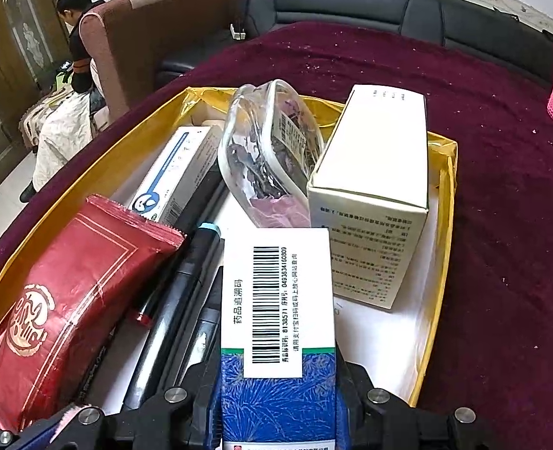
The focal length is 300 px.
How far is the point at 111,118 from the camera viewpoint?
123.8 cm

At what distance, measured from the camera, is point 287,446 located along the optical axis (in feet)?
0.222

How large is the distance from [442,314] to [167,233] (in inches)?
6.19

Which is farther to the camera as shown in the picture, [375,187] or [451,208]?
[451,208]

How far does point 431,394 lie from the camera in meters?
0.112

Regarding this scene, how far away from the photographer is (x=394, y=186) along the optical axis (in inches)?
3.66

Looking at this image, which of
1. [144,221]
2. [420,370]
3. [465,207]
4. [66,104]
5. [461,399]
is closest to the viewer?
[420,370]

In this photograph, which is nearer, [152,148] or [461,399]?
[461,399]

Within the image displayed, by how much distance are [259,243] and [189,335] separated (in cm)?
7.5

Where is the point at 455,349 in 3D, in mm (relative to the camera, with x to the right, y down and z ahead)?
(96, 63, 125)

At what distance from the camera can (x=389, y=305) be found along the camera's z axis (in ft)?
0.439

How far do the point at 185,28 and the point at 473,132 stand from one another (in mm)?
1405

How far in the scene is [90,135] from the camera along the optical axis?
131.9 cm

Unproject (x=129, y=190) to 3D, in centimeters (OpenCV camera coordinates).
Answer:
(-11.4, -3.0, 21.0)

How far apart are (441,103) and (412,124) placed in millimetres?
238

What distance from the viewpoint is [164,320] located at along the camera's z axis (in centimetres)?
13.1

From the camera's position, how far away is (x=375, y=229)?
3.88 inches

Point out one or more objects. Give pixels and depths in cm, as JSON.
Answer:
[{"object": "blue medicine box", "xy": [278, 344], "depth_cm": 8.0}]
